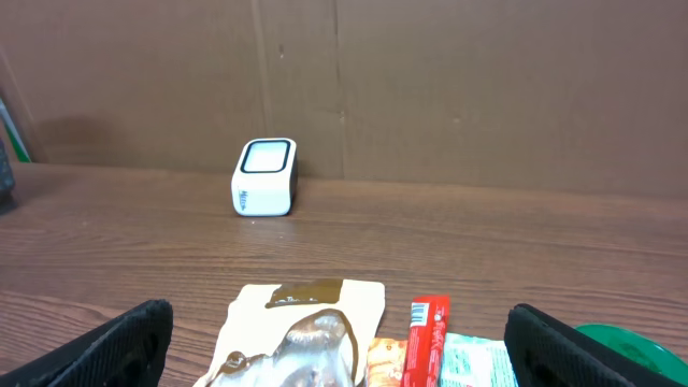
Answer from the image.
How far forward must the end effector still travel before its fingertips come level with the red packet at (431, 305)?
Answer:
Approx. 0.159 m.
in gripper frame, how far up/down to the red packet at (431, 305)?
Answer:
It's 0.140 m down.
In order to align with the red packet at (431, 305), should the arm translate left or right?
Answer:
Looks like right.
